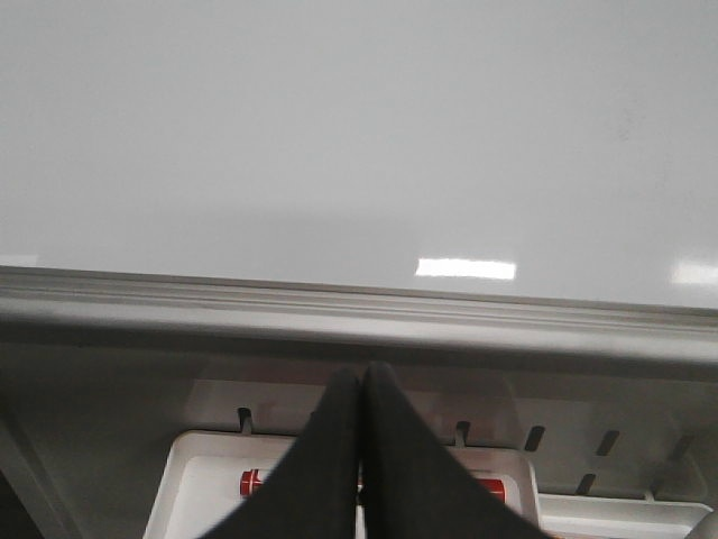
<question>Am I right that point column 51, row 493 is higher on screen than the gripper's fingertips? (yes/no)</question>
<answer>No.</answer>
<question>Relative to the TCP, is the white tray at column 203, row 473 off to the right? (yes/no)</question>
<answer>no</answer>
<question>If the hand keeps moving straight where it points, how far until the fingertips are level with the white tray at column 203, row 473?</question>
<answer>It's 143 mm.</answer>
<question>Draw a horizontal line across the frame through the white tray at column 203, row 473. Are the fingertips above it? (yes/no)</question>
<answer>Yes.</answer>
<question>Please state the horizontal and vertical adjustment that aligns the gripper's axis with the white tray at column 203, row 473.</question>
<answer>The gripper should go 85 mm to the left and 144 mm down.</answer>
